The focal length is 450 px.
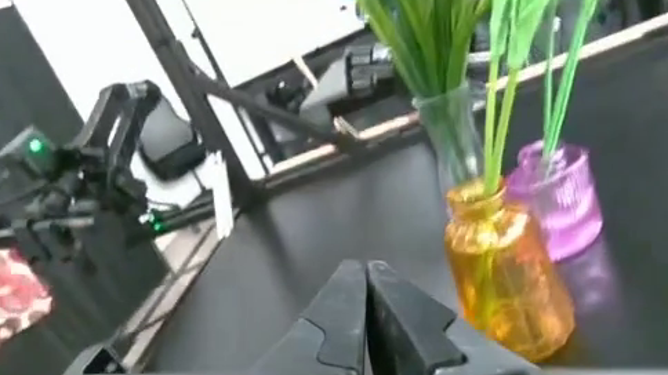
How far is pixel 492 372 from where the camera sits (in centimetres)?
5.6

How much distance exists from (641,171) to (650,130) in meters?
0.087

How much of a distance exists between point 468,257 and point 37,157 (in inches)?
26.04

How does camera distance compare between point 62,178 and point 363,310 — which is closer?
point 363,310

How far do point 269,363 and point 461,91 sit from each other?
0.321 metres

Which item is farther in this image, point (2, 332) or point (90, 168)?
point (2, 332)

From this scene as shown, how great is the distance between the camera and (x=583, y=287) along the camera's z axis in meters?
0.309

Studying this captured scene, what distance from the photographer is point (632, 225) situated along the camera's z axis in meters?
0.345

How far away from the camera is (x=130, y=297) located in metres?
2.599

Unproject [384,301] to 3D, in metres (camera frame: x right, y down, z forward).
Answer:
(0.009, 0.021, 0.082)

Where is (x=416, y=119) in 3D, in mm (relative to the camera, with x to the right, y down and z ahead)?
(143, -119, 792)

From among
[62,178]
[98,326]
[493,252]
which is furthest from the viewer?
[98,326]

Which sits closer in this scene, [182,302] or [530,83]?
[182,302]

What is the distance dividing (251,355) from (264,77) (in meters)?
3.194

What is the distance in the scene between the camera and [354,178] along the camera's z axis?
69.4 centimetres

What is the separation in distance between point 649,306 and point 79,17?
3060mm

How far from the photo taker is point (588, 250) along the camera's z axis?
340mm

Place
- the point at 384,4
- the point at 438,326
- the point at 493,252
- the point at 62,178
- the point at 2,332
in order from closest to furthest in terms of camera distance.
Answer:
the point at 438,326, the point at 493,252, the point at 384,4, the point at 62,178, the point at 2,332

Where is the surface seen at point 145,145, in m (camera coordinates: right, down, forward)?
(-1.489, -0.330, 3.531)

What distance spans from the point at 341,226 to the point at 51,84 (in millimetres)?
2414

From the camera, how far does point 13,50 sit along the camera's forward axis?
7.239 feet

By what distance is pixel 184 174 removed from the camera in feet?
12.180

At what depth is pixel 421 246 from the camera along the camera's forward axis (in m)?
0.441
